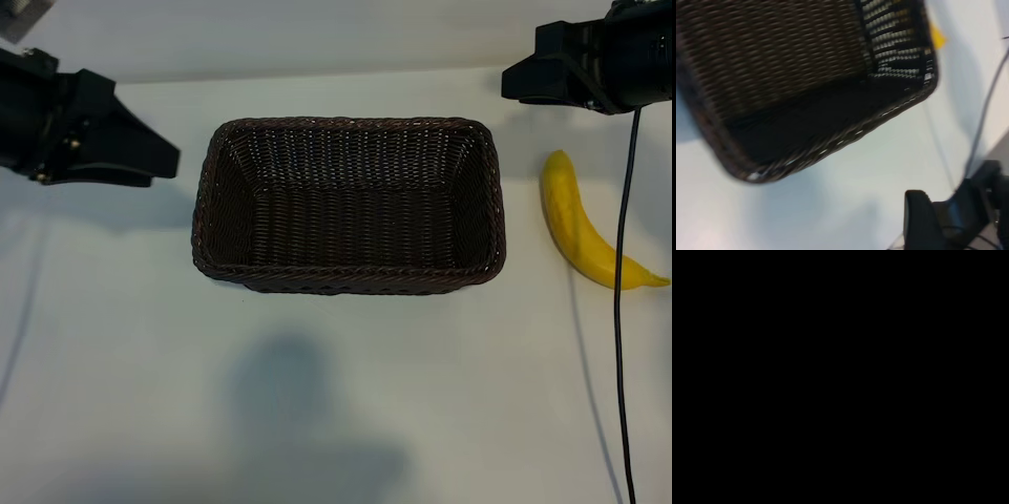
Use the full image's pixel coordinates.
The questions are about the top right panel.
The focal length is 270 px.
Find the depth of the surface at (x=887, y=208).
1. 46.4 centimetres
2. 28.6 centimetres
1.
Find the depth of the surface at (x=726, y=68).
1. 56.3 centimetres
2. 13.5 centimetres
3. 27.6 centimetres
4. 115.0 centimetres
3.
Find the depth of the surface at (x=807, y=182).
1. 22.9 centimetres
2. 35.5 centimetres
2.
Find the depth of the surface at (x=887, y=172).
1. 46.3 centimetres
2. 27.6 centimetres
1.
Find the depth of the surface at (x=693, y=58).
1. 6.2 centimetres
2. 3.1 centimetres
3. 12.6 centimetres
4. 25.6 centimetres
4.
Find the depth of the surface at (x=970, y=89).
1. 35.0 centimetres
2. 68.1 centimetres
2.
